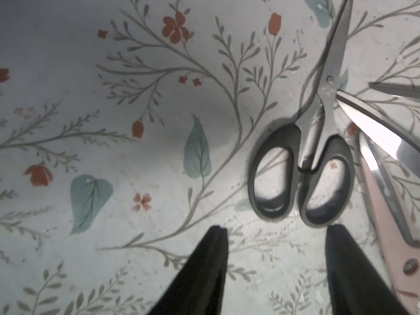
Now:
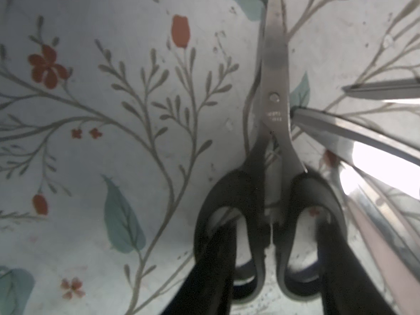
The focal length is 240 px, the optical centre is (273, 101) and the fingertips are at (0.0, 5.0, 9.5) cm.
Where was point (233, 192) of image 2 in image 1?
[286, 139]
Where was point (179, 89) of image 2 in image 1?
[264, 62]
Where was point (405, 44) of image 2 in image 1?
[409, 63]
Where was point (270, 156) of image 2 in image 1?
[313, 120]
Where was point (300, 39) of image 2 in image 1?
[348, 46]
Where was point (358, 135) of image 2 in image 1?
[373, 116]
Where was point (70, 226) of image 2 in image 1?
[155, 150]
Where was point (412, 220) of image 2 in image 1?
[395, 181]
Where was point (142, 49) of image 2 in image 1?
[246, 30]
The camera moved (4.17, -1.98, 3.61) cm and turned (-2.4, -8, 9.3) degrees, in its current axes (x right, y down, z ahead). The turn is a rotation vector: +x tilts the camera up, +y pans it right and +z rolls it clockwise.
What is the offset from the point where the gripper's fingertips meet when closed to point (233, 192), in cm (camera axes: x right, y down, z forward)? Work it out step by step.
In image 1: (286, 139)
Lens distortion: small
With the camera's turn undone = (286, 139) rotated by (2.4, 8, -9.3) degrees = (325, 124)
Parallax in x = 325 - 233 = 92 px
Pixels from centre = 325 - 273 = 52 px
Depth = (focal length × move right - pixels from centre × move ahead) / parallax = (240 × 4.17 - 52 × 3.61) / 92 = (1000.8 - 187.72) / 92 = 813.08 / 92 = 8.8 cm
Right of the camera ≈ -1.5 cm
Down from the camera ≈ 3.2 cm
From the fingertips = (right, down, depth) - fingertips = (-1.5, 3.2, 8.8) - (0.0, 5.0, 9.5) = (-1.5, -1.8, -0.7) cm
Between the fingers? no
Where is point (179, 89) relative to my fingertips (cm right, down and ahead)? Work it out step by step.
In image 1: (264, 62)
Lens distortion: small
With the camera's turn undone = (264, 62) rotated by (2.4, 8, -9.3) degrees = (290, 51)
Parallax in x = 290 - 179 = 111 px
Pixels from centre = 290 - 273 = 17 px
Depth = (focal length × move right - pixels from centre × move ahead) / parallax = (240 × 4.17 - 17 × 3.61) / 111 = (1000.8 - 61.37) / 111 = 939.43 / 111 = 8.5 cm
Right of the camera = (x - centre x) × depth / focal length = (179 - 273) × 8.5 / 240 = -3.3 cm
Down from the camera = (y - centre y) × depth / focal length = (89 - 101) × 8.5 / 240 = -0.4 cm
From the fingertips = (right, down, depth) - fingertips = (-3.3, -0.4, 8.5) - (0.0, 5.0, 9.5) = (-3.3, -5.4, -1.0) cm
Between the fingers? no
